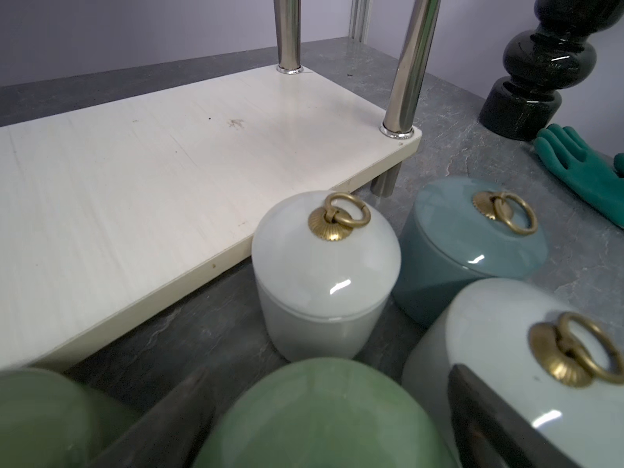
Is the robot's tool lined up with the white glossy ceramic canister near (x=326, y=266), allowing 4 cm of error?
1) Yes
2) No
1
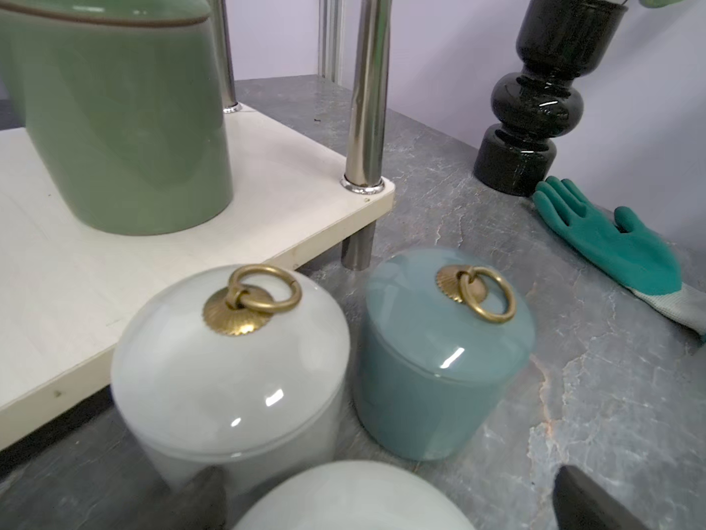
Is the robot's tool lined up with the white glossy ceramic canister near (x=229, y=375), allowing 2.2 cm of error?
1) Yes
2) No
2
